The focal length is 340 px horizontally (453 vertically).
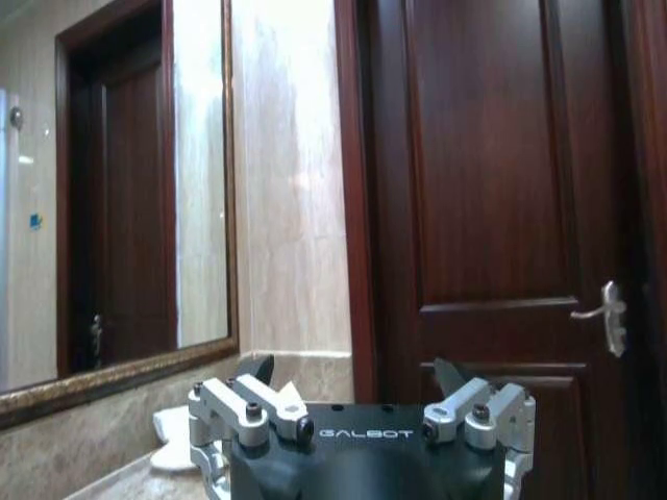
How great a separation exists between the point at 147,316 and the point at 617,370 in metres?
1.712

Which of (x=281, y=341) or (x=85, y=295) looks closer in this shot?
(x=281, y=341)

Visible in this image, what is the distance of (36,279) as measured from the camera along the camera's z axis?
170.5 cm

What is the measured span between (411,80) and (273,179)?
53.1cm

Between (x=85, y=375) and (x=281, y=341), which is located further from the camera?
(x=281, y=341)

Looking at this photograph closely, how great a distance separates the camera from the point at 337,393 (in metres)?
1.068

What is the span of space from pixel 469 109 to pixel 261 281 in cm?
80.7

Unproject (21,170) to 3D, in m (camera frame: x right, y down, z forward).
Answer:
(-1.658, -0.332, 1.793)

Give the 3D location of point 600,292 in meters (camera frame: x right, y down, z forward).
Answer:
(0.701, 0.075, 0.901)

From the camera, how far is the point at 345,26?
3.603ft

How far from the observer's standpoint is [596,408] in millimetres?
903

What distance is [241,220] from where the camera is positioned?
4.037ft

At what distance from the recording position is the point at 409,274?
43.55 inches

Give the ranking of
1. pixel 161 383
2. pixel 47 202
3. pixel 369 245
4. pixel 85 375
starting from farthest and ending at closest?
pixel 47 202
pixel 369 245
pixel 161 383
pixel 85 375

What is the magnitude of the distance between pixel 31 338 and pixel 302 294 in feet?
5.009

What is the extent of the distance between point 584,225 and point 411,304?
19.74 inches

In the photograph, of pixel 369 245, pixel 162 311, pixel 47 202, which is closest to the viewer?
pixel 369 245

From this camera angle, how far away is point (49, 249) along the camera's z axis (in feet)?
5.503

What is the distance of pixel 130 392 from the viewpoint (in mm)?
776

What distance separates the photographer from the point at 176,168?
137.7 centimetres

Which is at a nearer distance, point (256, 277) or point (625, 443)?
point (625, 443)

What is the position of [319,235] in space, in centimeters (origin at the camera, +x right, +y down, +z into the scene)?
(-5.9, -4.6, 113.1)

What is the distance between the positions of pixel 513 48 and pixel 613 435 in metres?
0.846
